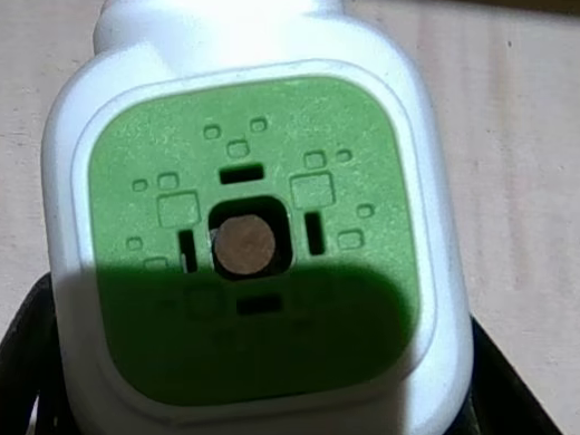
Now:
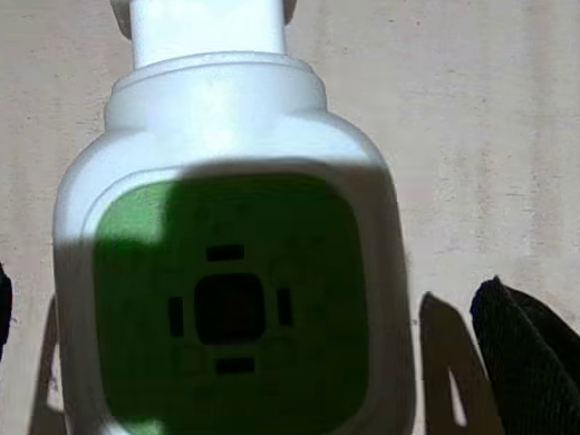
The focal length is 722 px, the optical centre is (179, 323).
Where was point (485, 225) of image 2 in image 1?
hidden
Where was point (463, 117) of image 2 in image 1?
hidden
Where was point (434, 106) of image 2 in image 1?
hidden
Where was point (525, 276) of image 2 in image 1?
hidden
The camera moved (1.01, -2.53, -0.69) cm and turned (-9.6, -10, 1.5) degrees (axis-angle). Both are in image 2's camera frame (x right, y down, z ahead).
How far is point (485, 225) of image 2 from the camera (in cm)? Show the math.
Same point in image 1: hidden, so can't triangulate
Estimated depth ≈ 17.3 cm
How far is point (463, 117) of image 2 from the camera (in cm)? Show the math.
Same point in image 1: hidden, so can't triangulate
Estimated depth ≈ 17.4 cm
